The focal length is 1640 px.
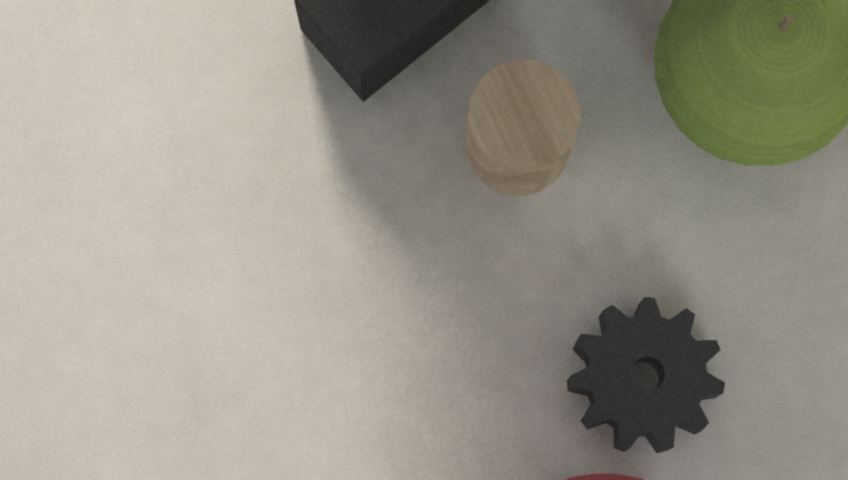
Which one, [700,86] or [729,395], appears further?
[729,395]

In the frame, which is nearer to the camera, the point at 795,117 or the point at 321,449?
the point at 795,117

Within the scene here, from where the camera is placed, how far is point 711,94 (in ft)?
1.860

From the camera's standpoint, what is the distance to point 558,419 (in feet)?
1.980

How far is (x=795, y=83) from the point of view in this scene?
0.559 m

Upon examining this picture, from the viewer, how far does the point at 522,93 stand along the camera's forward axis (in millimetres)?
582

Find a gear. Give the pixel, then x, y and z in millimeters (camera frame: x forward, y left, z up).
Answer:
(669, 363), at (590, -88, -44)

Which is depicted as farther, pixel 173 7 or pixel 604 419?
pixel 173 7

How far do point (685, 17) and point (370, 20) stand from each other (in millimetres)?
113

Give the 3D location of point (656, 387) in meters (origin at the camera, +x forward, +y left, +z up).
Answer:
(0.603, -0.085, -0.054)

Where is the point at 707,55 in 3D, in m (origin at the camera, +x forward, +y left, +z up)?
(0.565, -0.097, 0.063)

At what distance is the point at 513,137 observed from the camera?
579 mm

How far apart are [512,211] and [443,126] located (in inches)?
1.66

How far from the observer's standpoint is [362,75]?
595 mm

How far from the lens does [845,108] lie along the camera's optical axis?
0.572 meters

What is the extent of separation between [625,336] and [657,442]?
39 millimetres

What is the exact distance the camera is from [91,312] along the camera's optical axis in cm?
61.1

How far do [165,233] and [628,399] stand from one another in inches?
7.19
